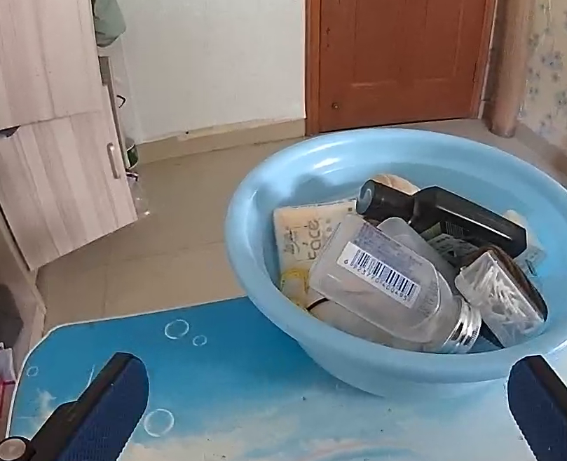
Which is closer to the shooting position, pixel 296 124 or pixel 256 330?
pixel 256 330

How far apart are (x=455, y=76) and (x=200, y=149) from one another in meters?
1.176

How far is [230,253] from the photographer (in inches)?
9.33

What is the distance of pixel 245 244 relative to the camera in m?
0.244

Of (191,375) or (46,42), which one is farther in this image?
(46,42)

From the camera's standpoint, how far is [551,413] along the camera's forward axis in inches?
2.90

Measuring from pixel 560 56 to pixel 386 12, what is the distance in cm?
74.4

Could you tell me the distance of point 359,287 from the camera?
190mm

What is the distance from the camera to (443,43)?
1651 millimetres

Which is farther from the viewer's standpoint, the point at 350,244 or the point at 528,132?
the point at 528,132

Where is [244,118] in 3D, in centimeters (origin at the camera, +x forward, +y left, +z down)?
(166.6, 16.0, -44.3)

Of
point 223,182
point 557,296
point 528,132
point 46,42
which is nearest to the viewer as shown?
point 557,296

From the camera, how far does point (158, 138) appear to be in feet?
5.297

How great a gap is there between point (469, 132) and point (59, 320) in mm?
1779

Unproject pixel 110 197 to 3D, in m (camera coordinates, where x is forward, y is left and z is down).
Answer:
(1.061, 0.454, -0.085)

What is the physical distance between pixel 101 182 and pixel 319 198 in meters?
0.847

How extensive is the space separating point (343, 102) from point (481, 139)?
0.640 metres

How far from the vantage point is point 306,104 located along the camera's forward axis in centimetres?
169.6

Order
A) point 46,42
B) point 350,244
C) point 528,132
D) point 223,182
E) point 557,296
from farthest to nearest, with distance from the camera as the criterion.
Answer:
1. point 528,132
2. point 223,182
3. point 46,42
4. point 557,296
5. point 350,244

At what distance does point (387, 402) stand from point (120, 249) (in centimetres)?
113.8

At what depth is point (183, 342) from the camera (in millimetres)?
306

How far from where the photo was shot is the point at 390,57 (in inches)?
64.80

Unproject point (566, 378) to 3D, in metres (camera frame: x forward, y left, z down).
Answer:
(0.249, -0.202, 0.108)
